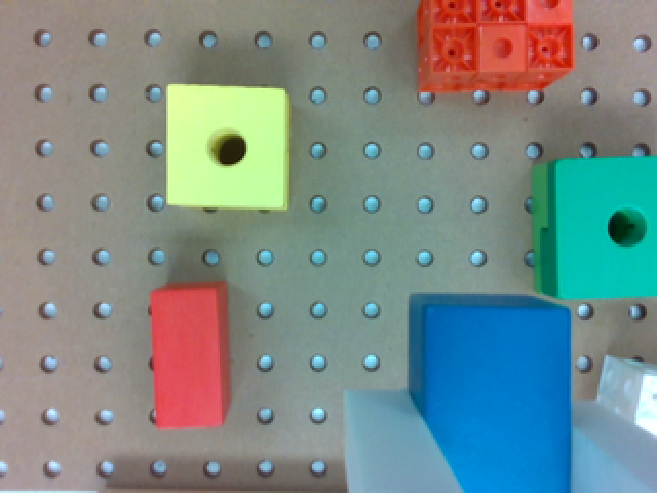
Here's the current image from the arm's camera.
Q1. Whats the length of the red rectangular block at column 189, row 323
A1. 59 millimeters

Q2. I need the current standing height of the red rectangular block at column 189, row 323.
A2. 31 millimeters

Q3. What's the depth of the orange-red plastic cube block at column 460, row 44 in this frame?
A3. 261 millimeters

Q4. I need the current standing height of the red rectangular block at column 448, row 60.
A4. 39 millimeters

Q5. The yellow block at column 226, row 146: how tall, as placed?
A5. 32 millimeters

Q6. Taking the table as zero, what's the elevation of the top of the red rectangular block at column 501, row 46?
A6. 39 millimeters

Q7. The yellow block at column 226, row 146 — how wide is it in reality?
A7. 50 millimeters

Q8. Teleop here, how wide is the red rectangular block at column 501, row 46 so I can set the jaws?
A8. 18 millimeters

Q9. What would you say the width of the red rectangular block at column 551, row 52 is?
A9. 18 millimeters

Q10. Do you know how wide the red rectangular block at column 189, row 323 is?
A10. 32 millimeters

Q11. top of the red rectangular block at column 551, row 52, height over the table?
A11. 38 millimeters

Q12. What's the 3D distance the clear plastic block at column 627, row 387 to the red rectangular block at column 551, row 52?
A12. 147 millimeters

